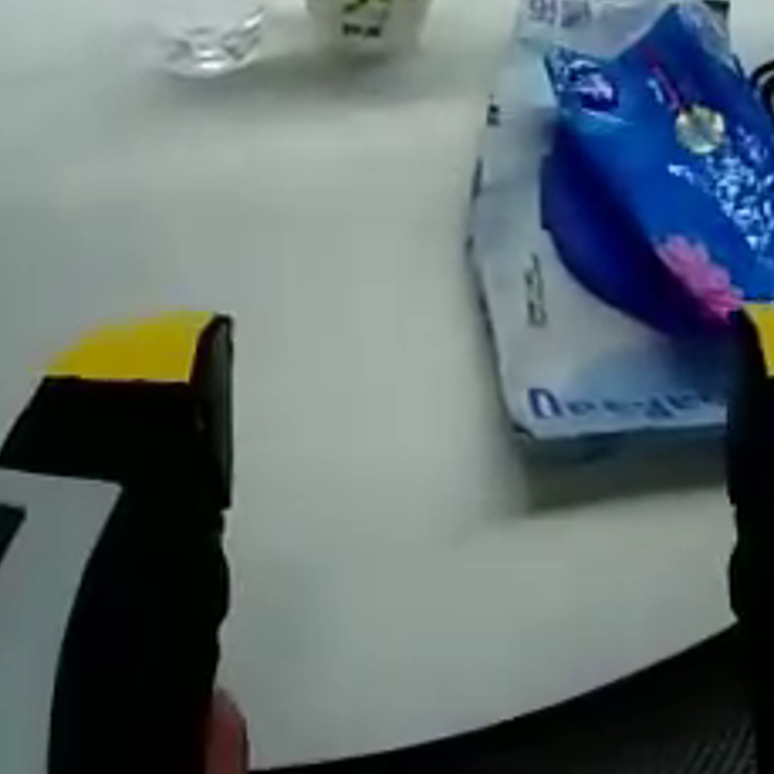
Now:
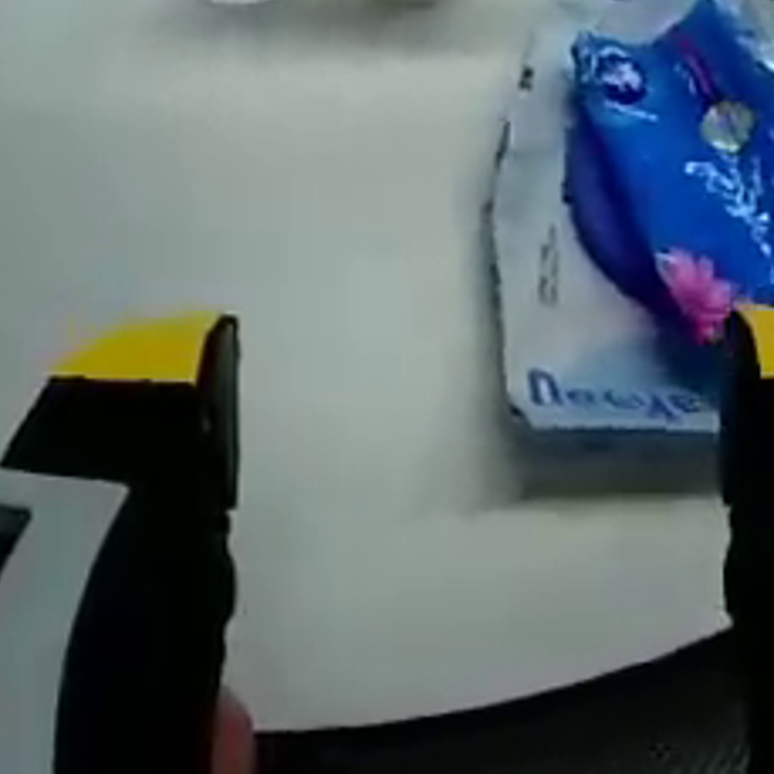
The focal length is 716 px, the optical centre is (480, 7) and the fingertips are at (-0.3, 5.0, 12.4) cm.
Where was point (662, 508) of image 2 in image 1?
[668, 505]
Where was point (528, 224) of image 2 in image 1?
[511, 254]
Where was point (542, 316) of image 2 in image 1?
[534, 337]
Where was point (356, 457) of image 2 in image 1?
[369, 489]
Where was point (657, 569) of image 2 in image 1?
[664, 571]
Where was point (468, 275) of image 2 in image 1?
[457, 309]
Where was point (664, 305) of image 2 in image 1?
[657, 308]
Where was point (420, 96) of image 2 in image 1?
[392, 146]
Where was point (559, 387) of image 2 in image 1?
[559, 400]
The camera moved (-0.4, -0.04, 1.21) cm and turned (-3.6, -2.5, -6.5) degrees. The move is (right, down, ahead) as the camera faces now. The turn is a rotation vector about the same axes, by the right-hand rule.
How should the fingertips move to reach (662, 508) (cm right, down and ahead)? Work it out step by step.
Match in image 1: (668, 505)
Lens distortion: too large to triangulate
Estimated depth ~ 15.3 cm
Right of the camera ~ 4.9 cm
Down from the camera ~ 13.4 cm
From the fingertips = (right, down, depth) - fingertips = (4.9, 13.4, 15.3) - (-0.3, 5.0, 12.4) = (5.2, 8.4, 2.9) cm
Would the fingertips close on that exact spot? no
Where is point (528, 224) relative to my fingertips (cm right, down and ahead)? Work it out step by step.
Match in image 1: (511, 254)
Lens distortion: too large to triangulate
Estimated depth ~ 20.8 cm
Right of the camera ~ 1.4 cm
Down from the camera ~ 6.5 cm
From the fingertips = (right, down, depth) - fingertips = (1.4, 6.5, 20.8) - (-0.3, 5.0, 12.4) = (1.7, 1.5, 8.4) cm
Would the fingertips close on that exact spot? no
